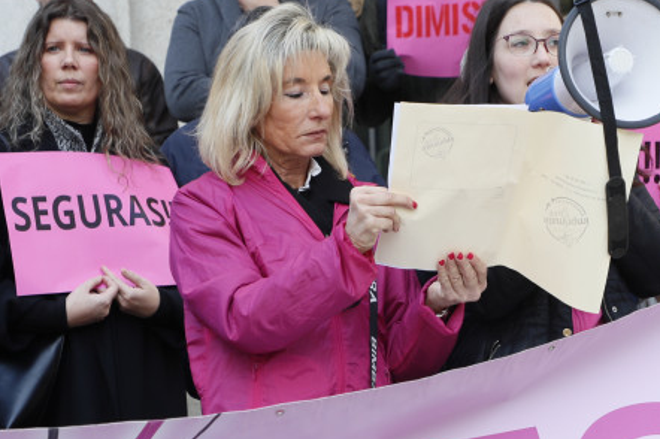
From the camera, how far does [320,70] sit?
11.4 feet

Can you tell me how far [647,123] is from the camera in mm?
3095

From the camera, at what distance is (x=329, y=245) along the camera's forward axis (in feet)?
10.2

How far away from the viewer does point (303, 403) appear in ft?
9.44

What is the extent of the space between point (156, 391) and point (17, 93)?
3.00 feet

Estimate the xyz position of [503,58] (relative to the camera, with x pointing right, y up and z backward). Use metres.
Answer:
(0.43, 0.39, -3.87)

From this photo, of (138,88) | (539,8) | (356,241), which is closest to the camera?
(356,241)

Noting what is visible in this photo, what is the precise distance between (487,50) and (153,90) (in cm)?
165

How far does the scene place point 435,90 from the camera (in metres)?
5.31

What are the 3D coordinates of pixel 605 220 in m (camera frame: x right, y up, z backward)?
(0.55, 0.00, -3.12)

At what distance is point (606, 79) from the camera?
10.0ft

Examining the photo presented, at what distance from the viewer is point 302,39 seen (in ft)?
11.4

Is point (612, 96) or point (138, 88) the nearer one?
point (612, 96)

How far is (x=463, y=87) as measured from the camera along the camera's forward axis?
12.9 ft

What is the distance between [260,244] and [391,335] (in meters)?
0.37

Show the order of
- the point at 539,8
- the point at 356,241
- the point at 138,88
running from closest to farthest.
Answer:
the point at 356,241 → the point at 539,8 → the point at 138,88

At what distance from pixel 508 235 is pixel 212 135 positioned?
2.46 feet

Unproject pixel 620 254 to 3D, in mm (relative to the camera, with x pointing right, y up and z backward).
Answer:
(570, -68, -3077)

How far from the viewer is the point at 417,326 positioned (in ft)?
11.1

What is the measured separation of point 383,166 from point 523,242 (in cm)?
516

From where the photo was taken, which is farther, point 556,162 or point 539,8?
point 539,8

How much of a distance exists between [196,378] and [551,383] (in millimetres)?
811

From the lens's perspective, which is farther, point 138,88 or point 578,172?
point 138,88
